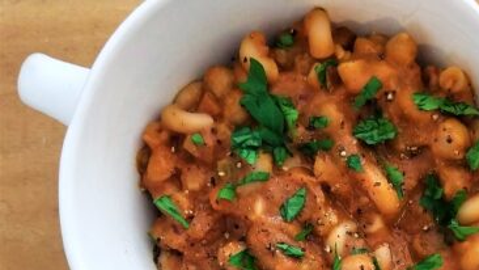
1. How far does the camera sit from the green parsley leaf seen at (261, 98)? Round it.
Estimated at 16 inches.
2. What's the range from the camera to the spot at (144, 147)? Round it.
The spot at (144, 147) sits about 17 inches away.
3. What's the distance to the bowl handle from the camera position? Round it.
About 16 inches from the camera.
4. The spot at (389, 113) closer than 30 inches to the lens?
yes
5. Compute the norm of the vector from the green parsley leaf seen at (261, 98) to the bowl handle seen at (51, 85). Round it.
Best guess: 2 inches.
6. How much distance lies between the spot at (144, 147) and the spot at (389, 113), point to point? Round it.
Approximately 3 inches.
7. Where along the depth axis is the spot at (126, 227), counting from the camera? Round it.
It's 17 inches away.
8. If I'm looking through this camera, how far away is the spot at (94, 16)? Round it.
The spot at (94, 16) sits about 18 inches away.
